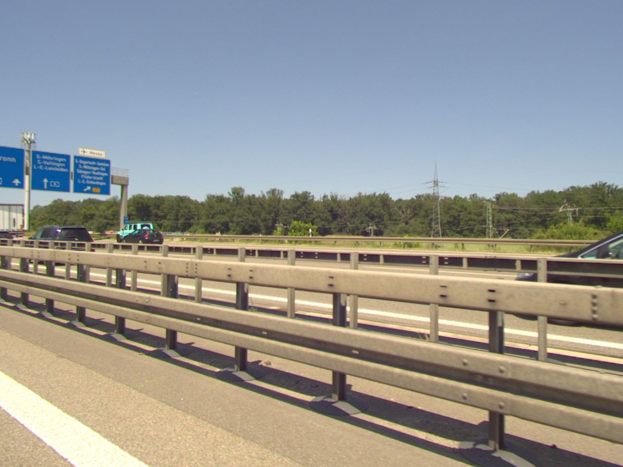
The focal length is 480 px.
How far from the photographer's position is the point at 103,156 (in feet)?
190

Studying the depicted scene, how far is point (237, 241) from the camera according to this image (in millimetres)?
42521

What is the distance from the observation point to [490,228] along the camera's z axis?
192 feet

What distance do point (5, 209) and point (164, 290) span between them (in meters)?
44.7

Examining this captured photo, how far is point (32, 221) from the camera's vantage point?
50.9 meters

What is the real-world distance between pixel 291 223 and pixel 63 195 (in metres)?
28.9

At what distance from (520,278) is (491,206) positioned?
5991 centimetres

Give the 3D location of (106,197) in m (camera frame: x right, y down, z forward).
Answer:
(-24.17, -4.16, 58.06)

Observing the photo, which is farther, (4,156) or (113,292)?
(4,156)

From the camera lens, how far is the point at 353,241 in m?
33.8

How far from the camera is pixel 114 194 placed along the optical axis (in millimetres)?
58748

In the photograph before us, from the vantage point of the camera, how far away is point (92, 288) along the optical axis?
13.3 m

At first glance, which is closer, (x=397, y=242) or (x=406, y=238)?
(x=397, y=242)

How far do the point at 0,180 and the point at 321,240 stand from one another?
3603 centimetres

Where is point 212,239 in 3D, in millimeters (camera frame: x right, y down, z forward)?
(-9104, 530, 45009)

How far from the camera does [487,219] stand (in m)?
59.0

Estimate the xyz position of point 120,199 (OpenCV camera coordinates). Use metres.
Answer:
(-23.38, -4.11, 60.31)

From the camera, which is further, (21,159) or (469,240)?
(21,159)

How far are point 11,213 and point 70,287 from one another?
4302 cm

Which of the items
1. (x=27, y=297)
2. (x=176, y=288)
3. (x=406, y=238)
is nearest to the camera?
(x=27, y=297)

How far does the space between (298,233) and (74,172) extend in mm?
28813

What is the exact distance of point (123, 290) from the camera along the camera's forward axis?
42.1ft

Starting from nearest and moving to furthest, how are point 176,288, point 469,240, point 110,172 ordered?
point 176,288, point 469,240, point 110,172
